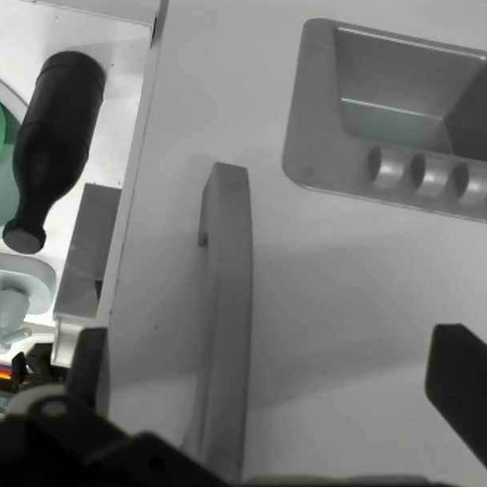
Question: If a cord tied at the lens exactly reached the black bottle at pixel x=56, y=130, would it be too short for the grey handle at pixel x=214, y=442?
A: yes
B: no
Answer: B

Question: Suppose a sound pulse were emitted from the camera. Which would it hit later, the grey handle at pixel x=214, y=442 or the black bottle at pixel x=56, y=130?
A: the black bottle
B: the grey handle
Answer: A

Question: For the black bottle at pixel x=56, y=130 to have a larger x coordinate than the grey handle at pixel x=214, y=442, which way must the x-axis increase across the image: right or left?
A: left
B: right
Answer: A

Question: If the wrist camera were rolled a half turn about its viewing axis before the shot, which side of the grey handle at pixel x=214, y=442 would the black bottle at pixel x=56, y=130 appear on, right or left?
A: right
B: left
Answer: A

